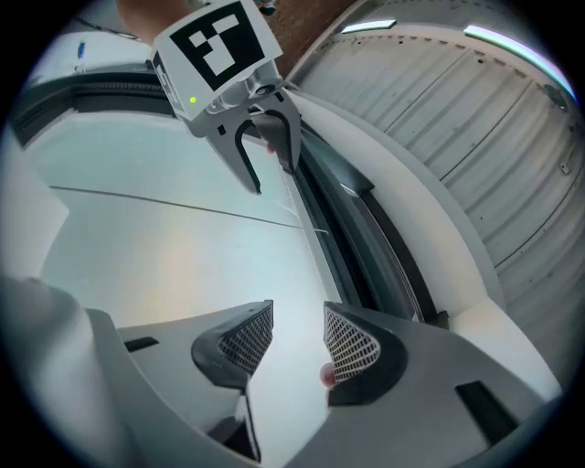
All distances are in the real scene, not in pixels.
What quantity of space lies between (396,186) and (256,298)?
3.177 ft

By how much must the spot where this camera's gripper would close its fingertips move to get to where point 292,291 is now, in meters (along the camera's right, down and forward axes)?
(0.001, 0.031, 0.089)

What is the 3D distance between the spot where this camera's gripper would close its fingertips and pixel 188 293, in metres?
0.108

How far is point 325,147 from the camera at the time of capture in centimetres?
54.9

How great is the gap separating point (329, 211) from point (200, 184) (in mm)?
220

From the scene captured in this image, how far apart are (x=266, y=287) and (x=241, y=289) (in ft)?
0.111

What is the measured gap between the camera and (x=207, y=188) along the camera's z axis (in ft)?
0.670

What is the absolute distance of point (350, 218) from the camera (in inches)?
7.57

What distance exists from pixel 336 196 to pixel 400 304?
0.178 metres

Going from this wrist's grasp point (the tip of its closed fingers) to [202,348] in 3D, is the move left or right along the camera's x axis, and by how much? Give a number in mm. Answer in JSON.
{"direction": "left", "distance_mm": 32}

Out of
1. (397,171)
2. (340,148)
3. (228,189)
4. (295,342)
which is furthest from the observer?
(340,148)

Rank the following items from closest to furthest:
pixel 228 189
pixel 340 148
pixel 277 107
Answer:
pixel 277 107 < pixel 228 189 < pixel 340 148

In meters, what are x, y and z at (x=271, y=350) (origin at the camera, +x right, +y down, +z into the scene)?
(-0.028, 0.136, 0.133)

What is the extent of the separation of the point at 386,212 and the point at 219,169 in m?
0.903

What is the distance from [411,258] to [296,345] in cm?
80.3

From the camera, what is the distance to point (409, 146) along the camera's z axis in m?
0.853

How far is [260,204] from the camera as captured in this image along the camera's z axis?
259 millimetres

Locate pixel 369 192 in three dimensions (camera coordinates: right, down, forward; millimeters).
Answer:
(514, -296, 875)

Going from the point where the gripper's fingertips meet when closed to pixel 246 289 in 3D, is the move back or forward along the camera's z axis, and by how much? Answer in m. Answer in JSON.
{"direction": "forward", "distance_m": 0.054}

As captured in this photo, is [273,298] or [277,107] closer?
[277,107]

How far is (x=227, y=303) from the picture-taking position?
13.9cm

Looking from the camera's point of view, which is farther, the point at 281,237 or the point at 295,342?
the point at 281,237

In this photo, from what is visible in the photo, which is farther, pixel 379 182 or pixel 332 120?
pixel 332 120

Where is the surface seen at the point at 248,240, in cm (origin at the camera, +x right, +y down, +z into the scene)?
(-7.2, 0.9, 20.0)

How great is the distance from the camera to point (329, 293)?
0.718 feet

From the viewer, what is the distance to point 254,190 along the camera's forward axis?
0.530 ft

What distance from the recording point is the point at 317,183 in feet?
0.774
